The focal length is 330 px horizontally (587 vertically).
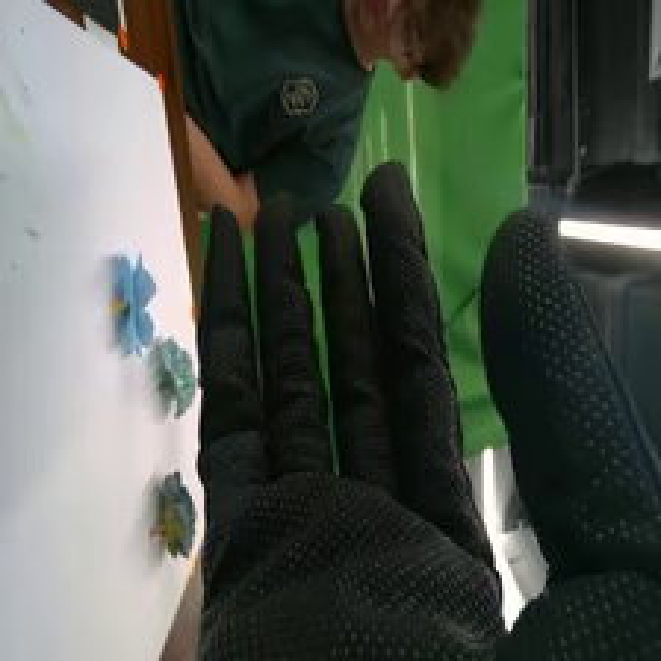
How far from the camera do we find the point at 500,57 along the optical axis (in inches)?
47.87

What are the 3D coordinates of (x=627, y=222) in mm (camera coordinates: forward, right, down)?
(1440, 1278, -259)

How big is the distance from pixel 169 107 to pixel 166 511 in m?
0.249

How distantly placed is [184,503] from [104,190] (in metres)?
0.156

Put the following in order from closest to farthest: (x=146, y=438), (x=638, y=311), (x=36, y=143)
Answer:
(x=36, y=143) < (x=146, y=438) < (x=638, y=311)

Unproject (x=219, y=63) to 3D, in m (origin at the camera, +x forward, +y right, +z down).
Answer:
(0.714, -0.245, -0.321)

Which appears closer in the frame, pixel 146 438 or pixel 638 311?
pixel 146 438

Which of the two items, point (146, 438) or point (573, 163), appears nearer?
point (146, 438)

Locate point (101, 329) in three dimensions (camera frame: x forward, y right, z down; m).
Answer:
(0.244, -0.171, 0.000)

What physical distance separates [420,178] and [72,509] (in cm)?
122.5

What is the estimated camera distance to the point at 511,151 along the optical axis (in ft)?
4.048

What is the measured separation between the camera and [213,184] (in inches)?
28.71

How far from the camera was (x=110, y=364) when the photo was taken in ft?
0.819

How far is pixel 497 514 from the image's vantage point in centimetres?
248.9

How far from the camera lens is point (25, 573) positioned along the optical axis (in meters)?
0.174

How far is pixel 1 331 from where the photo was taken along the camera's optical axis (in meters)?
0.173

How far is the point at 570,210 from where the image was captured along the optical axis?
1749 mm

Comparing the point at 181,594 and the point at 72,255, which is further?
the point at 181,594

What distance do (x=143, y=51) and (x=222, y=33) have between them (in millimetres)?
428

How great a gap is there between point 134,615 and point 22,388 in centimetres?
12.7

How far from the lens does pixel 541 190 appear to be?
1920mm

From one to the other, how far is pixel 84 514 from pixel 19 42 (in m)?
0.166

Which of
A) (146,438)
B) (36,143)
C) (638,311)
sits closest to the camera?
(36,143)
